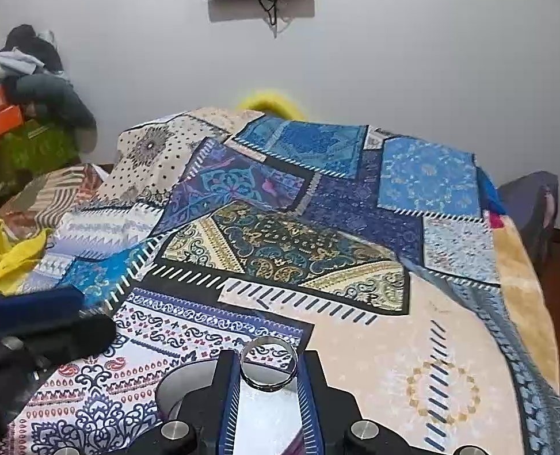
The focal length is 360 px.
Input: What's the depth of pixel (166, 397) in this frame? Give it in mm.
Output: 186 mm
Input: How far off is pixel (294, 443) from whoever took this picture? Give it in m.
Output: 0.154 m
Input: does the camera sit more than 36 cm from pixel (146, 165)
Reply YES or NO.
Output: YES
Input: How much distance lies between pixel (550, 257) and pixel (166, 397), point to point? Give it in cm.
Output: 169.8 cm
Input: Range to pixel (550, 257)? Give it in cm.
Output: 127.5 cm
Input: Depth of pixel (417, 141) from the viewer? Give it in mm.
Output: 685 mm
